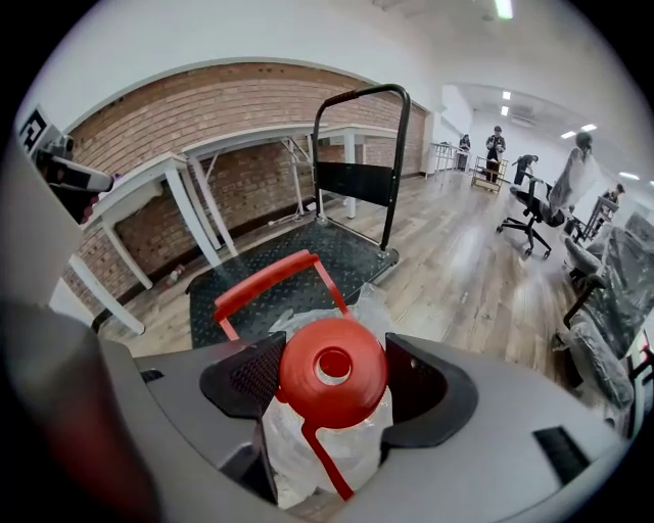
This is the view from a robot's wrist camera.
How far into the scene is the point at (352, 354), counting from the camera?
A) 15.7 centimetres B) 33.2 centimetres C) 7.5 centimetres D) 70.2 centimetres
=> C) 7.5 centimetres
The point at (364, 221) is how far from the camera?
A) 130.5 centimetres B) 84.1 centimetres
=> A) 130.5 centimetres
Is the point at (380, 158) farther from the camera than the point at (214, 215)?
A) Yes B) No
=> A) Yes
